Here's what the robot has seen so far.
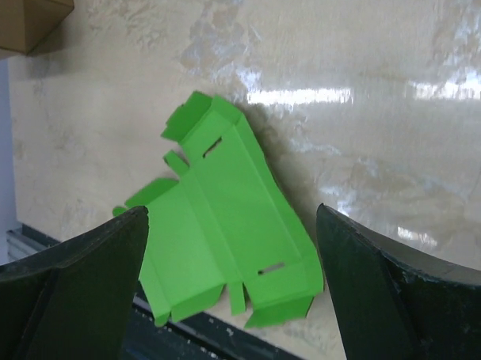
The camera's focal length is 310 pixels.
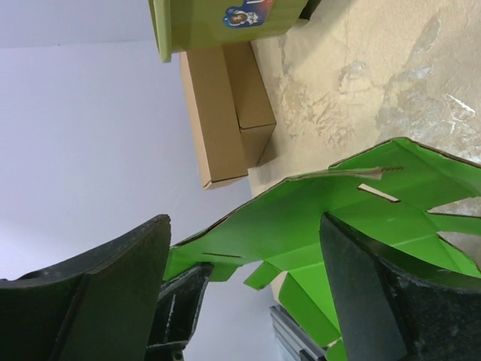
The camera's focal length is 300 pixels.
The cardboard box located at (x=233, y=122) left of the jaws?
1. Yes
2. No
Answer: 1.
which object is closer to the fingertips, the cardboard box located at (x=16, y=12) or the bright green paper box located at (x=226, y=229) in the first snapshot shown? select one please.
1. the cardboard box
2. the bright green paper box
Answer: 2.
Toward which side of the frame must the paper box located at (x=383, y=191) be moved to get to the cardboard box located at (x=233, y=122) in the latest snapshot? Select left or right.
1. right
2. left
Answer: 2.
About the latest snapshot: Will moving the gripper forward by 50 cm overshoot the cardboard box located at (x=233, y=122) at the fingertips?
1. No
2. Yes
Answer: 2.
